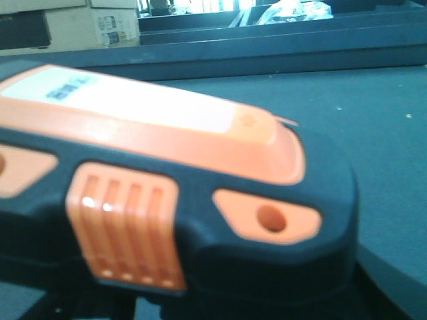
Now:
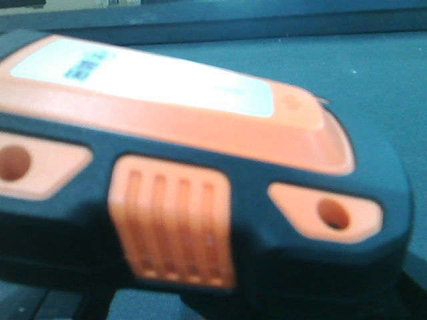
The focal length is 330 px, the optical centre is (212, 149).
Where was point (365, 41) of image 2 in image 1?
[349, 78]
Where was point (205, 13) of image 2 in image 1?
[200, 52]
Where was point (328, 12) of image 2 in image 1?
[314, 51]
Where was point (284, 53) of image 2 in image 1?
[274, 89]
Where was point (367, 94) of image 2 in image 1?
[351, 131]
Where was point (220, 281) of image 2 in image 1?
moved
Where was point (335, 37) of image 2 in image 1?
[322, 73]
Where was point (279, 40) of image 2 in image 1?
[270, 76]
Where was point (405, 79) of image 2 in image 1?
[386, 115]
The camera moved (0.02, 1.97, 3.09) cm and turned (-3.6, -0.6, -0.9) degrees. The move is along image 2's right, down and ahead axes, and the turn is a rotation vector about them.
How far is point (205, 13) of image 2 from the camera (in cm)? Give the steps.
In image 1: (200, 52)
Lens distortion: small
Corrected for the turn = (200, 52) rotated by (3.6, 0.6, 0.9) degrees = (205, 29)
Shift in y = 29 - 13 = 16 px
Pixels from centre = 29 - 149 = -120 px
Depth = (focal length × move down - pixels from centre × move ahead) / shift = (330 × 1.97 - (-120) × 3.09) / 16 = (650.1 - (-370.8)) / 16 = 1020.9 / 16 = 63.8 cm
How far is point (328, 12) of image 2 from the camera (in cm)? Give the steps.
In image 1: (314, 51)
Lens distortion: small
Corrected for the turn = (314, 51) rotated by (3.6, 0.6, 0.9) degrees = (322, 29)
Shift in y = 29 - 12 = 17 px
Pixels from centre = 29 - 149 = -120 px
Depth = (focal length × move down - pixels from centre × move ahead) / shift = (330 × 1.97 - (-120) × 3.09) / 17 = (650.1 - (-370.8)) / 17 = 1020.9 / 17 = 60.1 cm
